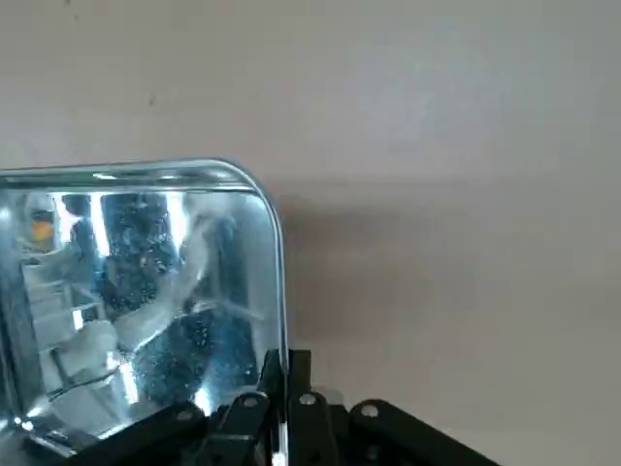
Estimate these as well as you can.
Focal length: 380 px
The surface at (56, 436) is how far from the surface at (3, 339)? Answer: My estimate is 2.5 inches.
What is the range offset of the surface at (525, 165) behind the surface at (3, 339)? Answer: The surface at (525, 165) is farther by 2.9 inches.
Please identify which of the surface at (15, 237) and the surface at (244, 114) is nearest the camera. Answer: The surface at (15, 237), by the look of it.
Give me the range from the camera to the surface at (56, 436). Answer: About 8.5 inches from the camera.
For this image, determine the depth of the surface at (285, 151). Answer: The depth is 11.9 inches.
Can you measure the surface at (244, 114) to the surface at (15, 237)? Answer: It comes to 7.0 inches.
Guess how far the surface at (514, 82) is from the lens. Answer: 10.8 inches from the camera.
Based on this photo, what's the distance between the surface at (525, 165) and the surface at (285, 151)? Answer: 7.3 inches or so.
